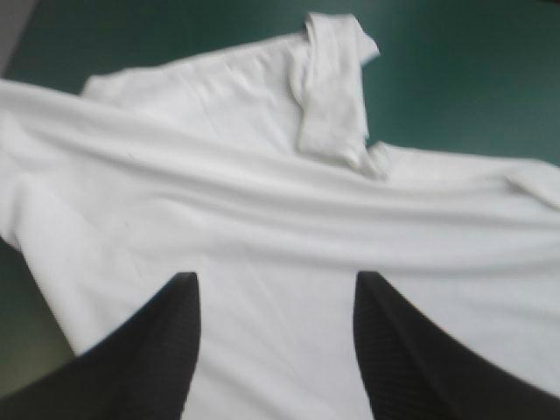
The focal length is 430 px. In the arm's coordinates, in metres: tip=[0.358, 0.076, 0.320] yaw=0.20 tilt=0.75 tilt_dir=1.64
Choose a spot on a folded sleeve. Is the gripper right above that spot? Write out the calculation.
Folded sleeve: at (332, 97)
Spot straight below the gripper: (245, 342)
Offset right in the image ≈ 0.091 m
Offset up in the image ≈ 0.237 m
Image right, in the arm's axes = (cos(yaw), sin(yaw)) = (cos(0.20), sin(0.20)) = (0.980, 0.199)
Image up, in the arm's axes = (-sin(yaw), cos(yaw)) = (-0.199, 0.980)
Move = offset right × image right + offset up × image up = 0.091 × (0.980, 0.199) + 0.237 × (-0.199, 0.980) = (0.042, 0.250) m
Target = tip + move = (0.358, 0.076) + (0.042, 0.250) = (0.400, 0.326) m
Length of the move = √(0.042² + 0.250²) = 0.254 m
Lined up (within 0.02 m)? 0.254 ≥ 0.02, so no
